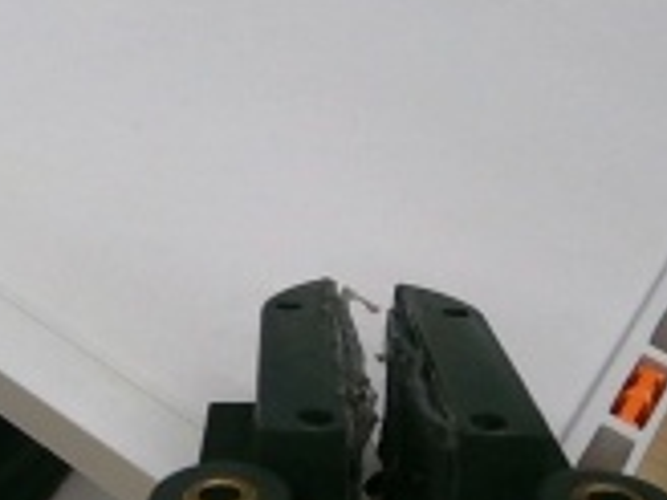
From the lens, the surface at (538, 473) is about seven centimetres away.
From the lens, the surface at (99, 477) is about eleven centimetres away.
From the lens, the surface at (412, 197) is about fifteen centimetres away.
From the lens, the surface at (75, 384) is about eleven centimetres away.
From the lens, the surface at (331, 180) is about fifteen centimetres away.
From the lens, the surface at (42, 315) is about twelve centimetres away.
